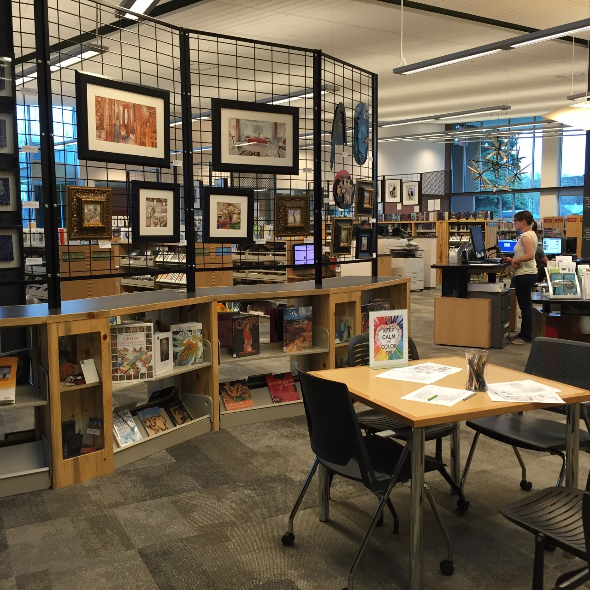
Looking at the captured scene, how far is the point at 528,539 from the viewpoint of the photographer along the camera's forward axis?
2.91 metres

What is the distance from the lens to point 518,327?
29.2ft

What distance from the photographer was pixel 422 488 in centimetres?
244

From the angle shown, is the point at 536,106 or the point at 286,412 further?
the point at 536,106

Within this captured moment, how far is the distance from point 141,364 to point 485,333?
4903mm

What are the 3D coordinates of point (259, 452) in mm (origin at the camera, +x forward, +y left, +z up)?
(4062, 239, -1067)

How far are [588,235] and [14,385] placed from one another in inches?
342

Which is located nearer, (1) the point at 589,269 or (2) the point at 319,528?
(2) the point at 319,528

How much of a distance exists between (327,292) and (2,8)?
310cm

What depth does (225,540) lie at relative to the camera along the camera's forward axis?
114 inches

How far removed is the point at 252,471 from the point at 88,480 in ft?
3.24

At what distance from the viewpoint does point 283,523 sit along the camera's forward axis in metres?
3.05

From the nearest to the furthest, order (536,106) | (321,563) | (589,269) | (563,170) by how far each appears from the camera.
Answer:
1. (321,563)
2. (589,269)
3. (536,106)
4. (563,170)

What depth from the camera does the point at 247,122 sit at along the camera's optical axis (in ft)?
15.6

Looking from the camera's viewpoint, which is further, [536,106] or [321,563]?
[536,106]

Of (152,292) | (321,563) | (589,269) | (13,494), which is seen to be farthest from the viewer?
(589,269)

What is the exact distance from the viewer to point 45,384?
3.52m

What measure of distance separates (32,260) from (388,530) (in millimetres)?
3114

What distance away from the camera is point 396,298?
5.88 meters

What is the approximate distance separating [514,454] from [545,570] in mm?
1440

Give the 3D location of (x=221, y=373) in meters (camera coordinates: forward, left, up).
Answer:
(6.52, 0.80, -0.85)

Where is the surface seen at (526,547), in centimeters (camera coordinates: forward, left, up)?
(283, -109, -119)

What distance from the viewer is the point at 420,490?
2.42m
